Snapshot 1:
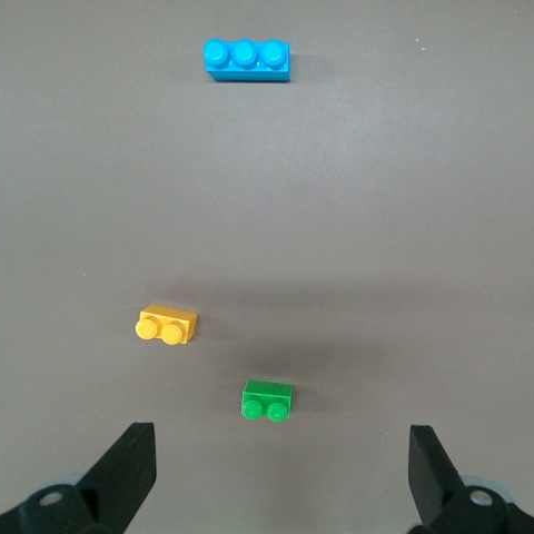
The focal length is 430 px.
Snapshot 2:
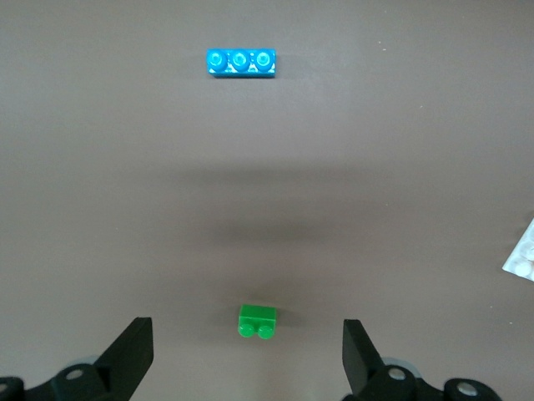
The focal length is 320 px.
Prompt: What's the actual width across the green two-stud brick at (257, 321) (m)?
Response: 0.064 meters

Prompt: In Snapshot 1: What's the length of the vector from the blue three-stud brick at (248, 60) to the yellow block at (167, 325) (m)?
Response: 0.317 meters

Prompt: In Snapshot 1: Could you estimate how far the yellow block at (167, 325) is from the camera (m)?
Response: 0.521 meters

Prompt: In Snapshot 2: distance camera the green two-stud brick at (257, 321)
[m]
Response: 0.548 meters

